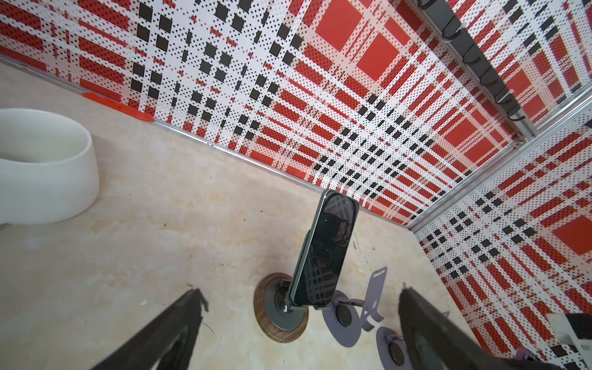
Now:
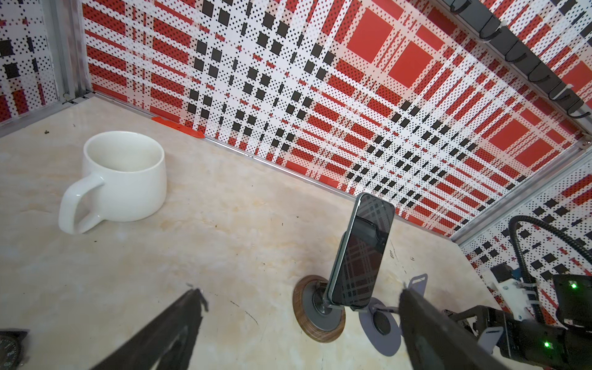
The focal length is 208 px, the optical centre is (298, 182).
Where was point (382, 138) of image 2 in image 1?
[349, 130]
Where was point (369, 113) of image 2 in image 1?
[337, 104]
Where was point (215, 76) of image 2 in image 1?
[164, 49]
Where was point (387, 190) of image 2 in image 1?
[352, 181]
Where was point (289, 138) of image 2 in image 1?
[253, 126]
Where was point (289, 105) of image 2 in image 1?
[254, 90]
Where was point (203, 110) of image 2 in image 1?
[150, 88]
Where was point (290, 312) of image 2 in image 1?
[251, 315]
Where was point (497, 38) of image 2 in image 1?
[457, 39]
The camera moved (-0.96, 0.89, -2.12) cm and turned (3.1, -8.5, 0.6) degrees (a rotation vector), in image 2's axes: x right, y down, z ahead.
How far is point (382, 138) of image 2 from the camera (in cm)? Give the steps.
Same point in image 1: (349, 130)
Lens distortion: small
Corrected for the turn = (349, 130) rotated by (-3.1, 8.5, -0.6) degrees = (382, 139)
Disparity in y = 139 - 138 = 1 px, too small to triangulate
Depth ~ 58.0 cm
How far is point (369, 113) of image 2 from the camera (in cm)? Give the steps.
Same point in image 1: (337, 104)
Lens distortion: small
Corrected for the turn = (337, 104) rotated by (-3.1, 8.5, -0.6) degrees = (368, 113)
Disparity in x = 368 - 369 = -1 px, too small to triangulate
Depth ~ 53.6 cm
